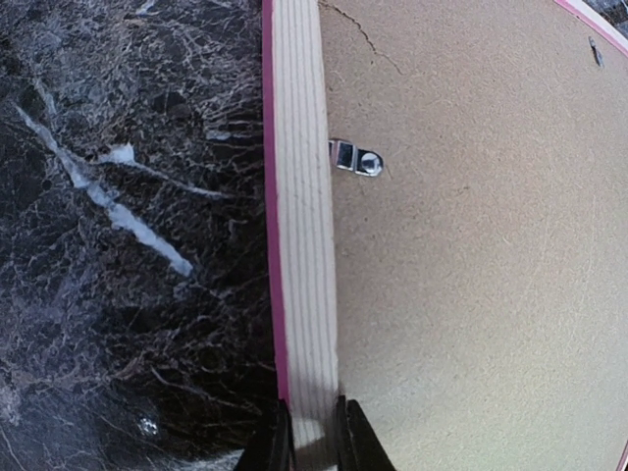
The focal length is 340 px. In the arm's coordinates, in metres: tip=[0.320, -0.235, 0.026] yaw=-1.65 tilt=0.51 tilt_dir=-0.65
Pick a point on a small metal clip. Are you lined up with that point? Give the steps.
Small metal clip: pixel (347, 157)
Spot straight below the gripper: (301, 397)
Gap right in the image ~ 0.013 m
Gap up in the image ~ 0.077 m
Image right, in the arm's axes = (cos(yaw), sin(yaw)) = (cos(-1.65), sin(-1.65)) = (-0.079, -0.997)
Image up, in the arm's axes = (-sin(yaw), cos(yaw)) = (0.997, -0.079)
Move = gap right * image right + gap up * image up = 0.013 * (-0.079, -0.997) + 0.077 * (0.997, -0.079) = (0.076, -0.019) m
New position = tip + move = (0.320, -0.235) + (0.076, -0.019) = (0.396, -0.254) m
Distance to move = sqrt(0.076**2 + (-0.019)**2) = 0.078 m
Lined up (within 0.02 m)? 0.078 >= 0.02, so no
